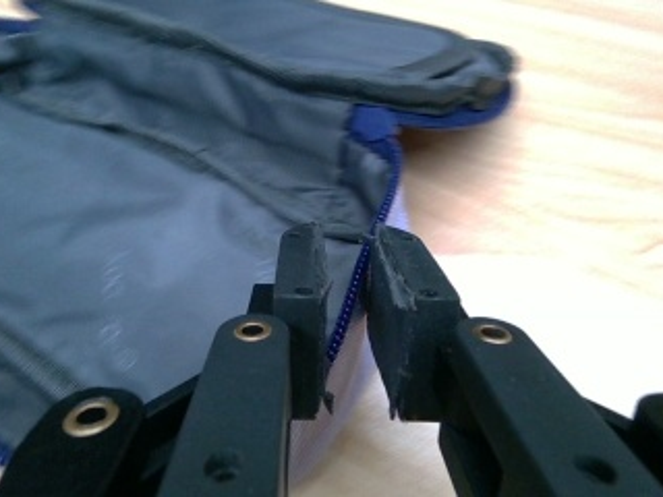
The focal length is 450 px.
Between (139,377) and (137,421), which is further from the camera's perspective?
(139,377)

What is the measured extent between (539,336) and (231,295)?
3.78 inches

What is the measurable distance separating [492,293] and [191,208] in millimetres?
110

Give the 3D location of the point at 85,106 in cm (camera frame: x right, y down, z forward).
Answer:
(-11.0, -6.4, 19.6)

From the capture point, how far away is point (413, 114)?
0.15m

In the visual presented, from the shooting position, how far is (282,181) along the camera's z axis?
0.17 metres

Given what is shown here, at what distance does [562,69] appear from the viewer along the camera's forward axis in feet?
0.69

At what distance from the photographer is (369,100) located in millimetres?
149

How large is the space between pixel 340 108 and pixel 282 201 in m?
0.04

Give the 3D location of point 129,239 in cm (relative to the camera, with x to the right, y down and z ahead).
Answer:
(-7.2, -0.3, 15.7)

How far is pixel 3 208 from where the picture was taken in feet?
0.54

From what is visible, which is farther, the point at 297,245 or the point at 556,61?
the point at 556,61

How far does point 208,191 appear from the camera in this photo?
169 mm

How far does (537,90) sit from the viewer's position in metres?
0.20

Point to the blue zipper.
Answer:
(359,280)

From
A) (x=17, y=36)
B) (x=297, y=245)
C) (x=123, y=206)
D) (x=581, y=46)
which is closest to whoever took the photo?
(x=297, y=245)

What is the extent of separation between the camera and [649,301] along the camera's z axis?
0.15 m

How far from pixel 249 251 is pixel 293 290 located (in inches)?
2.99
